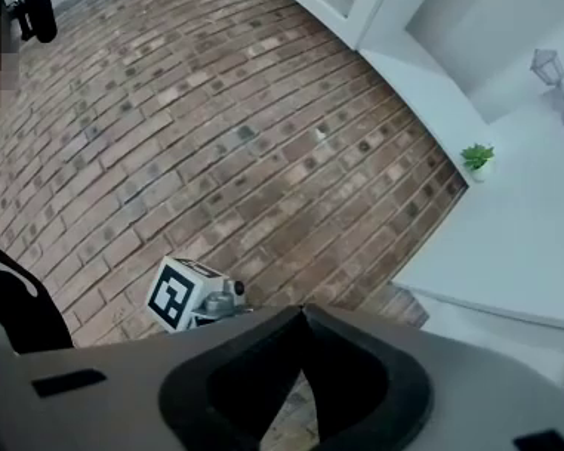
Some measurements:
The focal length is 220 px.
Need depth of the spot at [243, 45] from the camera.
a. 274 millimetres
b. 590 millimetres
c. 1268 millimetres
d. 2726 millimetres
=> b.
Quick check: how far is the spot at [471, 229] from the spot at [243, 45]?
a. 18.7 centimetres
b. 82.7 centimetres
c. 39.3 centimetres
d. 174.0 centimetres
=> b.
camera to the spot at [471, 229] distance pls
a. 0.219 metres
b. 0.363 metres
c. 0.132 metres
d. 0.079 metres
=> b.
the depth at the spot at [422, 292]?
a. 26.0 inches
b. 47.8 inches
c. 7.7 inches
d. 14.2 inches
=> d.
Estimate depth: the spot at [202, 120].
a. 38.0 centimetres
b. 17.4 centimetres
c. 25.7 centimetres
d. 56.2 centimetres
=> d.
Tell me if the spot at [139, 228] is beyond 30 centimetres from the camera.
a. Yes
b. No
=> a.
